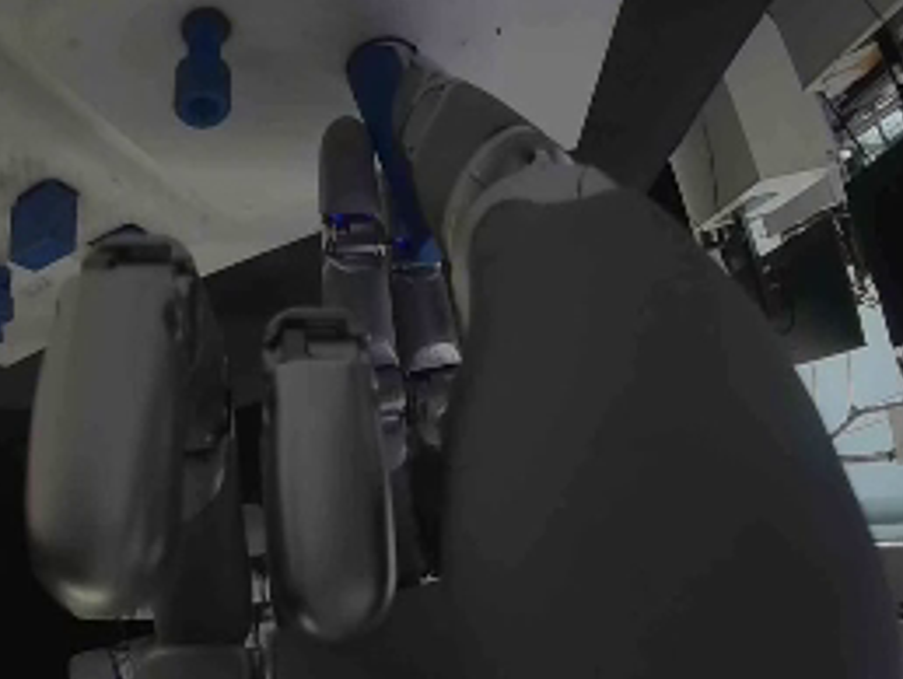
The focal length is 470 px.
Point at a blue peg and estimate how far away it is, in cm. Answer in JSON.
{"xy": [208, 64], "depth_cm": 8.8}
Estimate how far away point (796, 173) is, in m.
1.364
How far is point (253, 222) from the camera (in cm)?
18.8
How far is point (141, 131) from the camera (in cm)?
11.1
